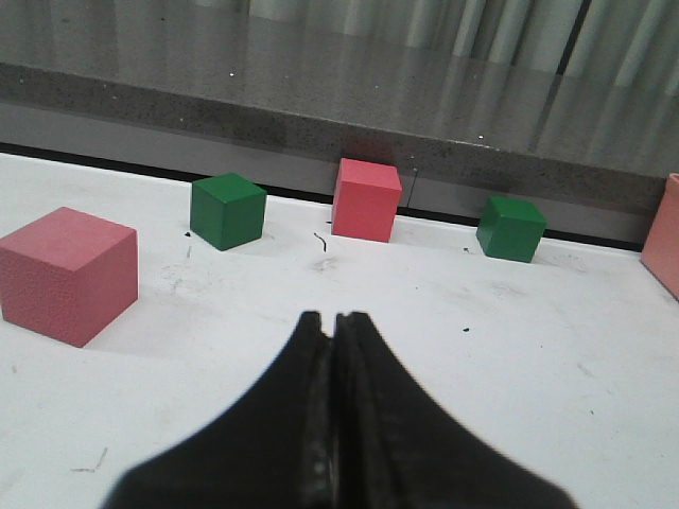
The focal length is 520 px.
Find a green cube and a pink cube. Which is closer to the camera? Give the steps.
Green cube: pixel (227, 204), depth ≈ 43.7 cm
Pink cube: pixel (67, 264), depth ≈ 30.8 cm
Depths: 30.8 < 43.7
Closer: pink cube
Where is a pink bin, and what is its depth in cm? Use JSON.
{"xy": [661, 248], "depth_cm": 54.9}
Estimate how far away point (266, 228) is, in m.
0.507
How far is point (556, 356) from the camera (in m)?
0.412
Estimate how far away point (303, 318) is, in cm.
11.8
